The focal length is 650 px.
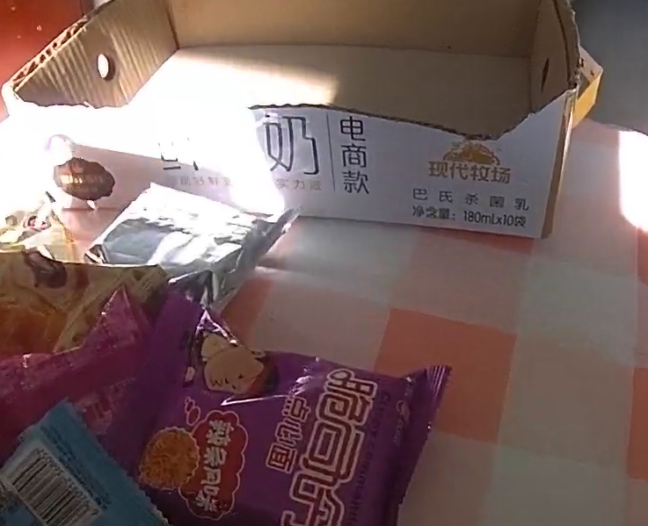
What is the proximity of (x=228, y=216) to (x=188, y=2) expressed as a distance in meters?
0.256

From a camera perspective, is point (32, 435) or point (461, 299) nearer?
point (32, 435)

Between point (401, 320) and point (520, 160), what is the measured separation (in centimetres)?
8.9

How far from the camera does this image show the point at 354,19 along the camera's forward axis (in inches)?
17.70

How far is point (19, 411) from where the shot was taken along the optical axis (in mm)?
210

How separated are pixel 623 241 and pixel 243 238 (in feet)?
0.631

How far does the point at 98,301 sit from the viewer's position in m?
0.256

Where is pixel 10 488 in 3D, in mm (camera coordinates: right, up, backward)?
(-102, -66, -183)

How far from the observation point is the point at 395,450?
0.216 meters

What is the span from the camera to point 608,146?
1.229 feet

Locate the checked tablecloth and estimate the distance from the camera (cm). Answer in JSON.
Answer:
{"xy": [594, 402], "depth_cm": 25.4}

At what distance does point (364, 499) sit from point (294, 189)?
167 mm

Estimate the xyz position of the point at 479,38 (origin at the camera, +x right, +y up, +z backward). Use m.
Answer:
(0.103, 0.162, -0.435)

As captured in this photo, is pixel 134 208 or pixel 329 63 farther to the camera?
pixel 329 63

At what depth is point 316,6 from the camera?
0.450 metres

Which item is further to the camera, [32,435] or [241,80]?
[241,80]

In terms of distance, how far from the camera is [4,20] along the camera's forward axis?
46.2cm

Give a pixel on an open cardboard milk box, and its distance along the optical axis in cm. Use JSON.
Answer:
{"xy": [418, 165], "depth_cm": 29.6}

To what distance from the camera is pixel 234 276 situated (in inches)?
10.84
